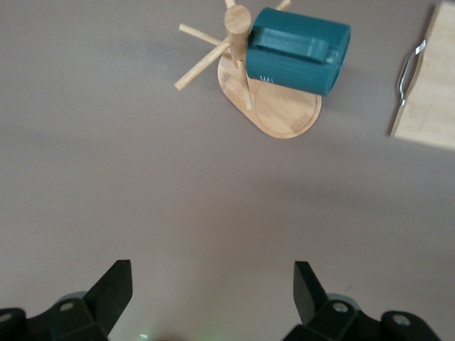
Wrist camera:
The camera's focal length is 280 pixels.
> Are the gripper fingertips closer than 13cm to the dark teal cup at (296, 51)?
No.
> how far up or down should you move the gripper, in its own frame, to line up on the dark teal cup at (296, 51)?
Up: 17.2cm.
